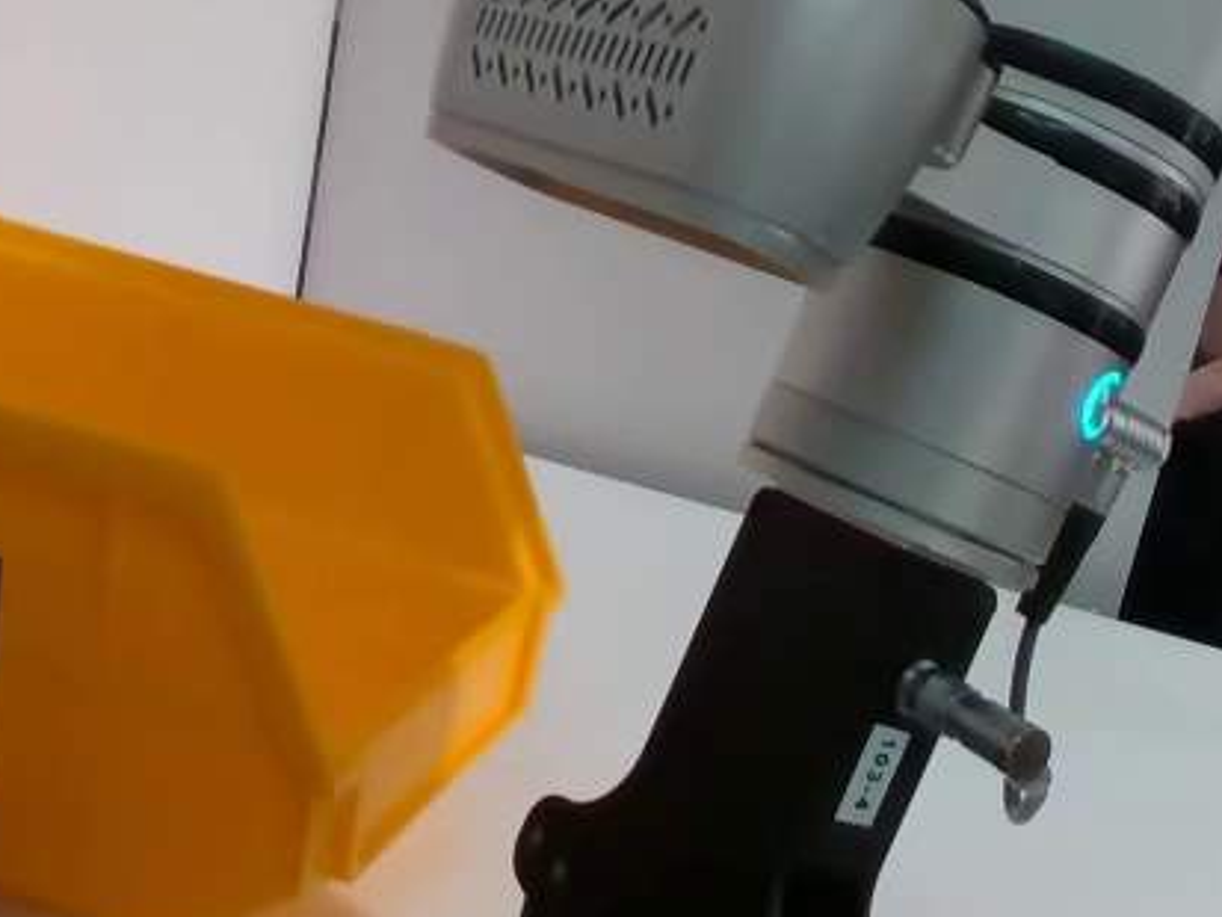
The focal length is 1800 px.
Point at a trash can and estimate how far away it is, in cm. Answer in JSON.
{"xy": [190, 560], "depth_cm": 36.7}
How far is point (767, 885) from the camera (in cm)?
28.8
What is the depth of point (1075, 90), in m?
0.28
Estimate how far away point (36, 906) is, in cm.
41.6
